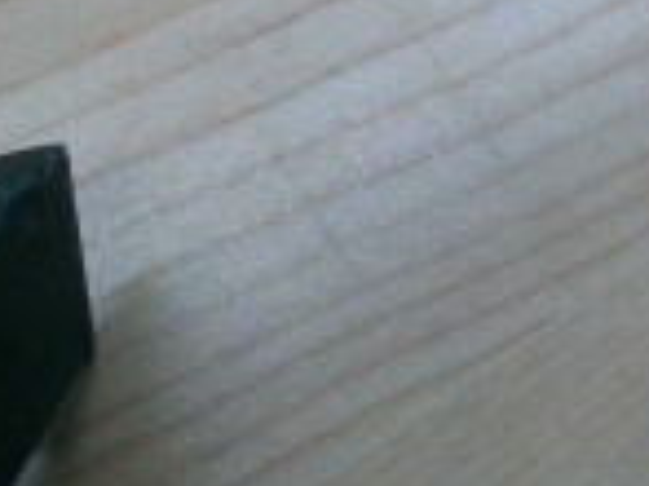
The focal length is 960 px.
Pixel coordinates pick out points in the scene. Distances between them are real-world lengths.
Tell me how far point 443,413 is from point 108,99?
5.4cm

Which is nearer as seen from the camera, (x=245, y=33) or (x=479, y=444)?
(x=479, y=444)

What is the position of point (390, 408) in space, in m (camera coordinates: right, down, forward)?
(0.007, 0.017, 0.100)

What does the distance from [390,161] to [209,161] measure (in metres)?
0.02

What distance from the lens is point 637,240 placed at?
0.343 ft

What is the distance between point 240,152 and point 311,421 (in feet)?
0.11

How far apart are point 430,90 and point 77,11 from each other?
0.04 m

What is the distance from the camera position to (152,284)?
0.11 m

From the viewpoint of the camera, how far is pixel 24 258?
0.271 feet

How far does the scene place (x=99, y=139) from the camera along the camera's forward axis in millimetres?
114

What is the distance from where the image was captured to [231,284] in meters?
0.11

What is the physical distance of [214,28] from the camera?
0.390 ft

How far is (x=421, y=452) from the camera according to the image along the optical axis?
3.84 inches

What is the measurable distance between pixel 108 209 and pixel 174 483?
3.2cm

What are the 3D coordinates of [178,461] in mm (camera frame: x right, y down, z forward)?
(-14, 22, 99)

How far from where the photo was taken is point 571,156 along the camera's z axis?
109 mm

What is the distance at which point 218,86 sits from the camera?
0.12m

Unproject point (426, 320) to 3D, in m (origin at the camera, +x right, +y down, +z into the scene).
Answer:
(0.011, 0.008, 0.103)
